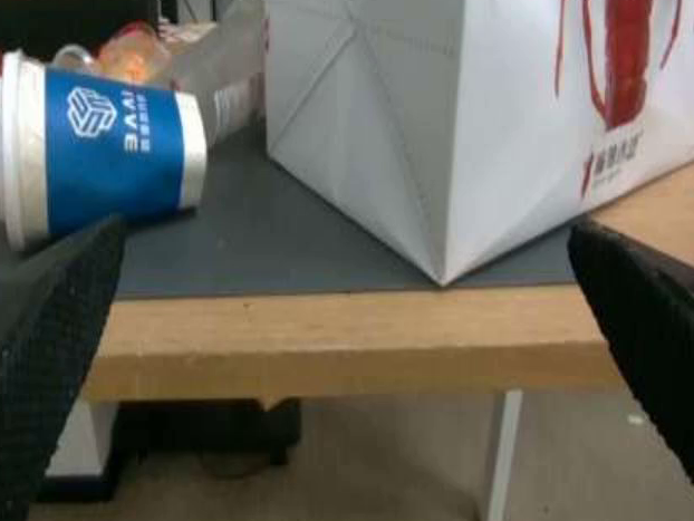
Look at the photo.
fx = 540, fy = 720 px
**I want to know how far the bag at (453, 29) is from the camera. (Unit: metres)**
About 0.233 metres.

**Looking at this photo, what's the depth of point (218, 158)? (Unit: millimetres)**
About 403 millimetres.

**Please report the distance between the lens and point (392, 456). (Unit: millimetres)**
About 1220 millimetres.

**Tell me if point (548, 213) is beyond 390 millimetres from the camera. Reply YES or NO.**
NO.

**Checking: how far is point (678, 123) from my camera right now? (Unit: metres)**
About 0.362 metres.

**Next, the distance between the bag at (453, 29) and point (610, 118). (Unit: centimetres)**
About 12.9 centimetres.

